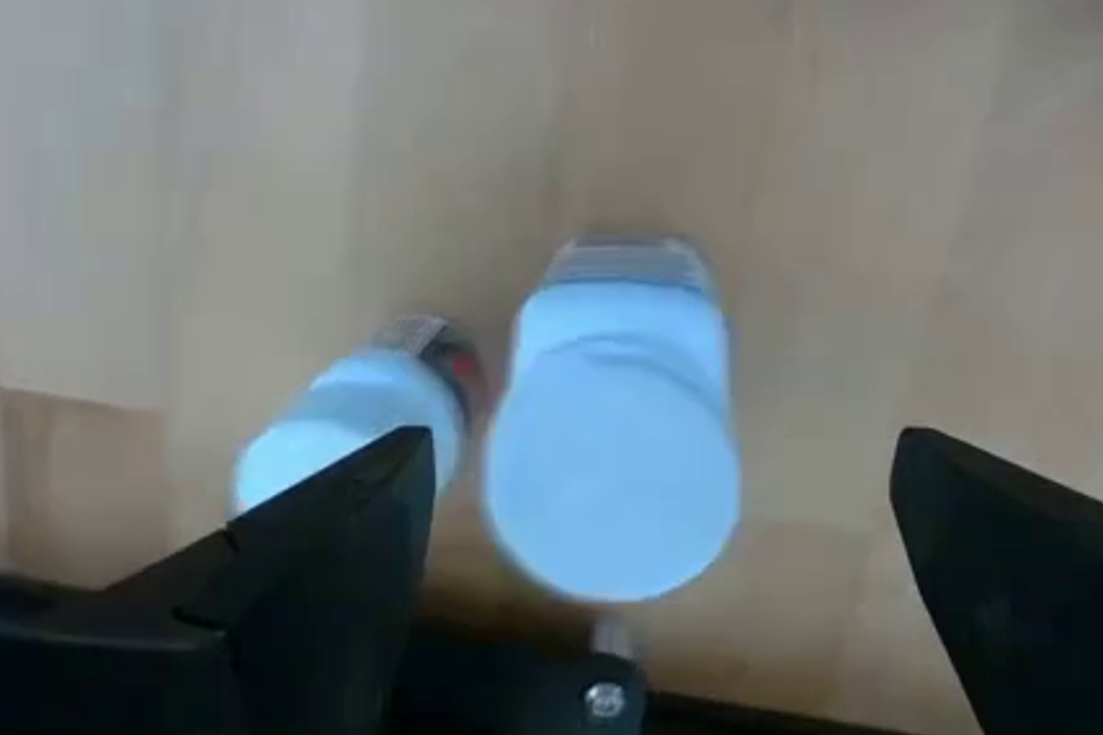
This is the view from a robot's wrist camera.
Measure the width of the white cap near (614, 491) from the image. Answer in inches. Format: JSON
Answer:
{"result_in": 1.5}
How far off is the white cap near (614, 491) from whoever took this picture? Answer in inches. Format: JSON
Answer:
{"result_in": 4.9}
